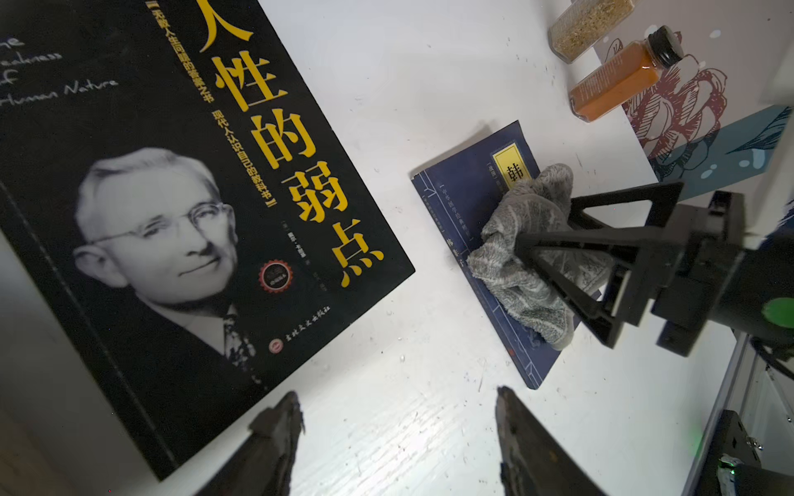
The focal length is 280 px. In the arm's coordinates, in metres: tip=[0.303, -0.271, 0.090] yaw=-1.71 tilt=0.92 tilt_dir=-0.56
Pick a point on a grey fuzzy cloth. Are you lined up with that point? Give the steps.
Grey fuzzy cloth: at (533, 209)
Going straight down, the gripper lands at: (333, 382)
Gap right in the image: about 0.127 m
Gap up in the image: about 0.108 m
Image right, in the arm's axes = (cos(yaw), sin(yaw)) = (cos(-1.71), sin(-1.71)) = (-0.139, -0.990)
Image up, in the arm's axes = (-sin(yaw), cos(yaw)) = (0.990, -0.139)
Move = gap right * image right + gap up * image up = 0.127 * (-0.139, -0.990) + 0.108 * (0.990, -0.139) = (0.089, -0.141) m
Goal = tip + move = (0.303, -0.271) + (0.089, -0.141) = (0.392, -0.412) m
Length of the move = sqrt(0.089^2 + (-0.141)^2) = 0.167 m
Lined up (within 0.02 m)? 0.167 >= 0.02, so no
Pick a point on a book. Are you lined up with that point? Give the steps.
Book: at (194, 224)
Going straight down, the gripper lands at: (333, 382)
Gap right in the image: about -0.077 m
Gap up in the image: about 0.068 m
Image right, in the arm's axes = (cos(yaw), sin(yaw)) = (cos(-1.71), sin(-1.71)) = (-0.139, -0.990)
Image up, in the arm's axes = (-sin(yaw), cos(yaw)) = (0.990, -0.139)
Move = gap right * image right + gap up * image up = -0.077 * (-0.139, -0.990) + 0.068 * (0.990, -0.139) = (0.078, 0.067) m
Goal = tip + move = (0.303, -0.271) + (0.078, 0.067) = (0.381, -0.204) m
Length of the move = sqrt(0.078^2 + 0.067^2) = 0.103 m
Lined up (within 0.02 m)? 0.103 >= 0.02, so no
